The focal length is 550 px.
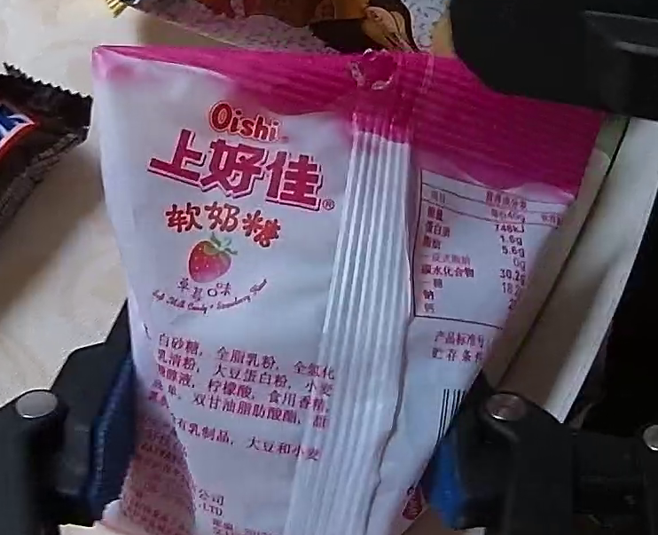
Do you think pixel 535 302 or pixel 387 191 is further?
pixel 535 302

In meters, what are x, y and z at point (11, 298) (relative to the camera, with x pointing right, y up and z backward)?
(-0.075, -0.010, -0.117)

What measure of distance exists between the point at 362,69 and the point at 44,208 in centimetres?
9.2

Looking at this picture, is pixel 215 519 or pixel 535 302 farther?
pixel 535 302

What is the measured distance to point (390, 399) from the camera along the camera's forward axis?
0.084 meters

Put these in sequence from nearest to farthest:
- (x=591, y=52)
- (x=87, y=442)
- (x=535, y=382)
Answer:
1. (x=591, y=52)
2. (x=87, y=442)
3. (x=535, y=382)

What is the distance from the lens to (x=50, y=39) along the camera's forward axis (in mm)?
138

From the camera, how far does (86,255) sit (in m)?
0.125

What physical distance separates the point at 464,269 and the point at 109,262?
0.086 meters

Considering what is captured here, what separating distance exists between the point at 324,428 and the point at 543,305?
0.089 metres

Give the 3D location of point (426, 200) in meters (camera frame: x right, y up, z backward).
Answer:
(0.015, 0.010, -0.083)

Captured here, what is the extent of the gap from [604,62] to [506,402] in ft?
0.189

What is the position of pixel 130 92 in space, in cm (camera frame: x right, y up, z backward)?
(-2.9, 2.5, -7.3)

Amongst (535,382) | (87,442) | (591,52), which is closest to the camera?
(591,52)

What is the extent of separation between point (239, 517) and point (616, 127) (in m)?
0.177

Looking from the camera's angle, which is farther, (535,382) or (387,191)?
(535,382)

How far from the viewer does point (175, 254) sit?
80 millimetres

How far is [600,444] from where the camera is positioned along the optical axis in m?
0.079

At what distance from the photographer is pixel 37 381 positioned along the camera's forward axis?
11.3 centimetres

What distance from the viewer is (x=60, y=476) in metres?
0.069

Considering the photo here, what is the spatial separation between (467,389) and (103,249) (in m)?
0.091

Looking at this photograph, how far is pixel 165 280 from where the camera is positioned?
0.081 meters

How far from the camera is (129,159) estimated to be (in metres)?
0.076
